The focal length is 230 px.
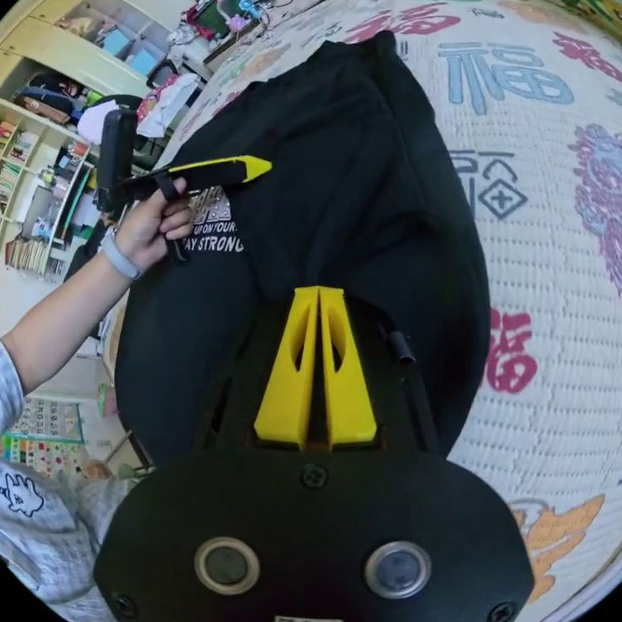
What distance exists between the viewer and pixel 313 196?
184mm

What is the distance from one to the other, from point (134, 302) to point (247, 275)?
0.35 meters

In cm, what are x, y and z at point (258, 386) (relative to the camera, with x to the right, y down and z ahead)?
(-1.7, 2.4, 7.3)

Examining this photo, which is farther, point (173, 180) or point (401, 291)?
point (173, 180)

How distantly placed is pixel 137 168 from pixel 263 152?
2.38m

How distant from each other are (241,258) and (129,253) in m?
0.16

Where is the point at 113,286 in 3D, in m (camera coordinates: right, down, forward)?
(-0.263, -0.028, 0.247)

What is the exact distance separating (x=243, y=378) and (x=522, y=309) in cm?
14.5

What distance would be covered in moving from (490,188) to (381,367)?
0.14m

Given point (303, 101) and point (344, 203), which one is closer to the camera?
point (344, 203)

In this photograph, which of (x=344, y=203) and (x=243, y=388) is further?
(x=344, y=203)

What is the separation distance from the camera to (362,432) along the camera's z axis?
0.197 feet

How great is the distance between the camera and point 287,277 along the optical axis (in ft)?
0.61

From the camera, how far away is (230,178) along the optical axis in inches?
8.73

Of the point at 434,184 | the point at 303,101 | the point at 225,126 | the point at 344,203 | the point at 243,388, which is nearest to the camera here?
the point at 243,388

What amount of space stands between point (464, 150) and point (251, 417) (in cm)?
20.7

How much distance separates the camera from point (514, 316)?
0.335 ft

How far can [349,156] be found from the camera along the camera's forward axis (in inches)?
6.65

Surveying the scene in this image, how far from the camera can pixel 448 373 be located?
115mm

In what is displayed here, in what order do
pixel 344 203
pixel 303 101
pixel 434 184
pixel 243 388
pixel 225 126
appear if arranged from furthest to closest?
1. pixel 225 126
2. pixel 303 101
3. pixel 344 203
4. pixel 434 184
5. pixel 243 388

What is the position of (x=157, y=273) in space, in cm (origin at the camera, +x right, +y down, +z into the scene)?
(-26.2, -6.0, 34.7)

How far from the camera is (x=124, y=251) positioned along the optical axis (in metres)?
0.23

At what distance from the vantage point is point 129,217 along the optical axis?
0.22 m
